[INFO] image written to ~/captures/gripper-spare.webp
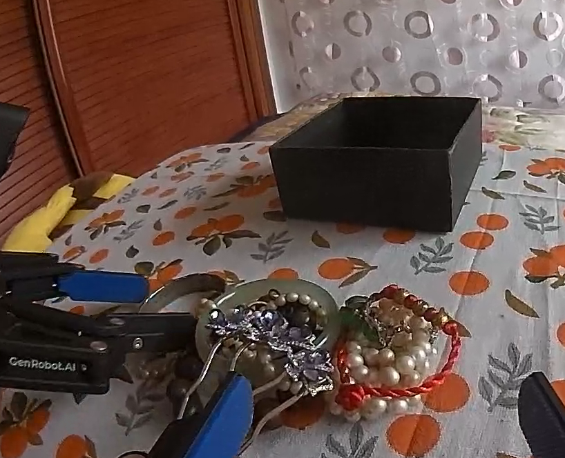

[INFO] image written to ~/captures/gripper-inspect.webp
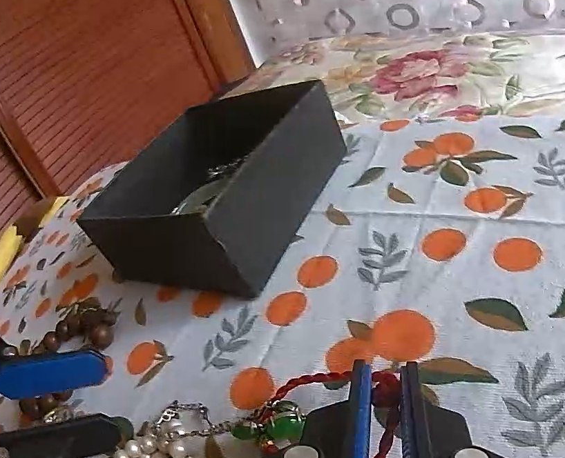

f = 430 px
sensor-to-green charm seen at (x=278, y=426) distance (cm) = 15
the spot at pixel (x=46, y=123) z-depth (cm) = 91
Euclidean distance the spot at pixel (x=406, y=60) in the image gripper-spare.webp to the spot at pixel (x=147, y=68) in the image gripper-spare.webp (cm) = 144
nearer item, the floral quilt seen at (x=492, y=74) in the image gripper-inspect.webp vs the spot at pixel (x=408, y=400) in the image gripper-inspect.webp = spot at pixel (x=408, y=400) in the image gripper-inspect.webp
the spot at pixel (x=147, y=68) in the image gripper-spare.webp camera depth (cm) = 107
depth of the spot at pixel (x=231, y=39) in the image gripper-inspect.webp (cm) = 219
